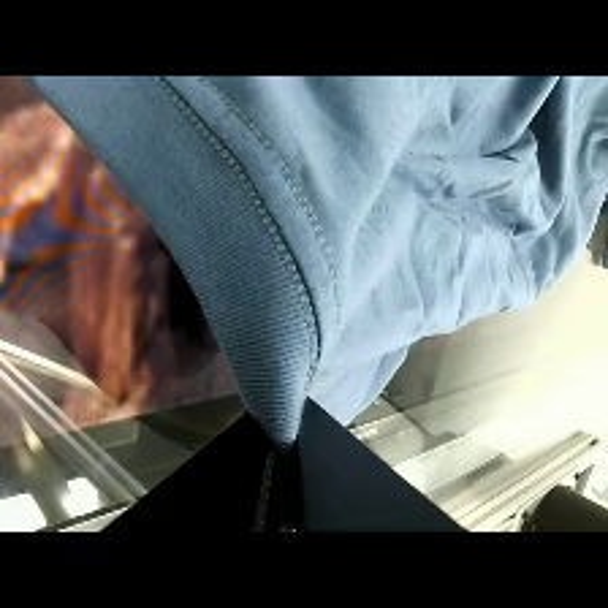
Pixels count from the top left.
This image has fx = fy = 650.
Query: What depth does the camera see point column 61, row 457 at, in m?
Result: 0.236 metres
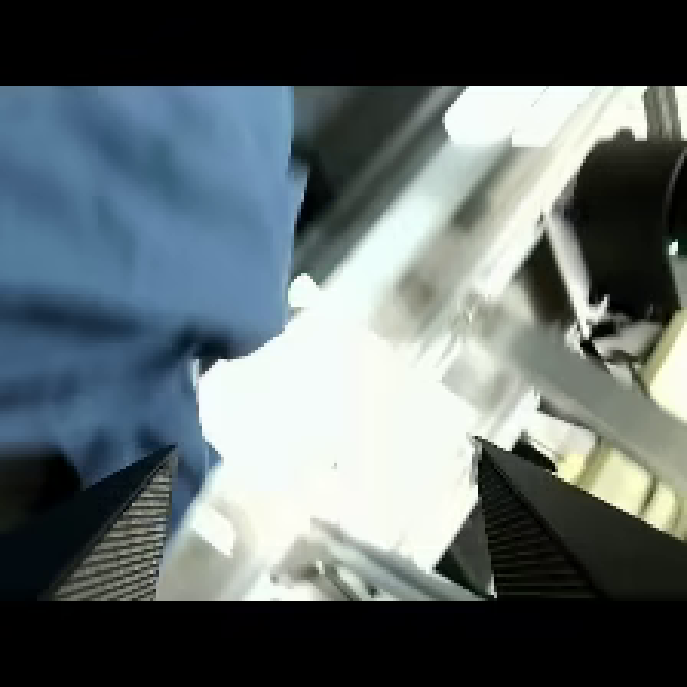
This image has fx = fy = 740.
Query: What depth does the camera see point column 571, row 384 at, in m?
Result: 0.421 metres
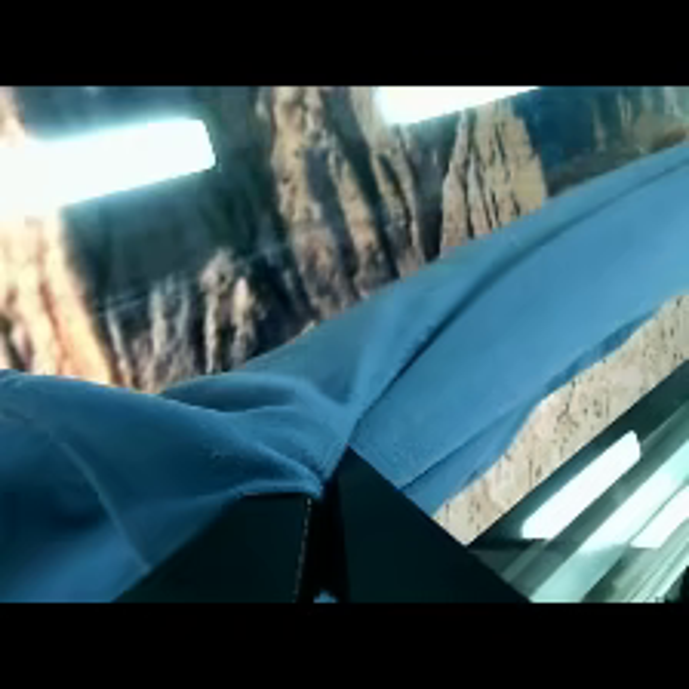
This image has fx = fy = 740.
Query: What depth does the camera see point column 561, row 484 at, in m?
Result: 0.688 metres
